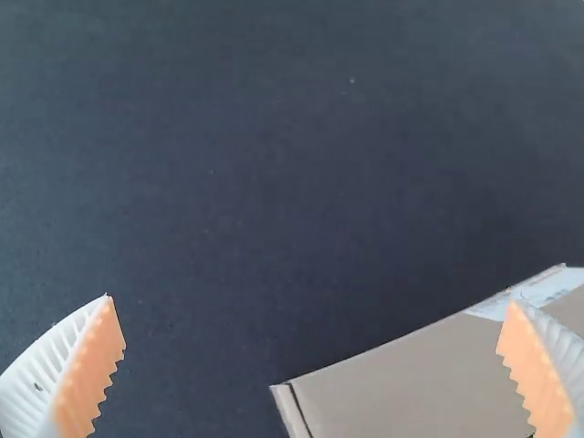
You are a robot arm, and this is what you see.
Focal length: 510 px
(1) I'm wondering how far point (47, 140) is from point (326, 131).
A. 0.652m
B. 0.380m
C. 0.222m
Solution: C
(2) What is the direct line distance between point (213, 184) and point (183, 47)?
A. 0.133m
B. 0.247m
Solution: A
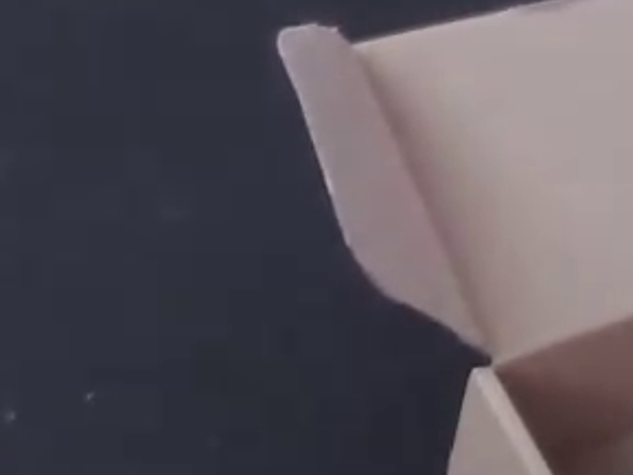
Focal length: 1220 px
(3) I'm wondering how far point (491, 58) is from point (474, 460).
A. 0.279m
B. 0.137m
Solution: B
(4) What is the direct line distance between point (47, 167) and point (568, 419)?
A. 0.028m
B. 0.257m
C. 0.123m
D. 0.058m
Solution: B
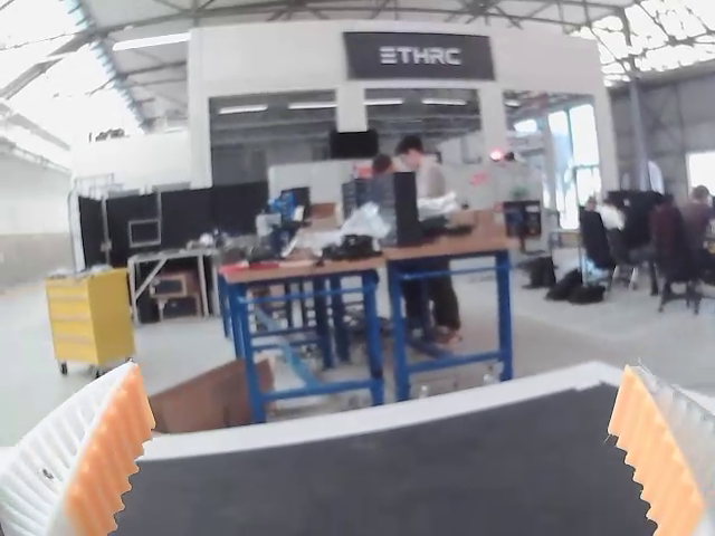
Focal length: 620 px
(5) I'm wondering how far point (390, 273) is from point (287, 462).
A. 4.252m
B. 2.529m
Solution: B
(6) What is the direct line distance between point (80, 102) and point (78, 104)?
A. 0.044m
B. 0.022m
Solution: A
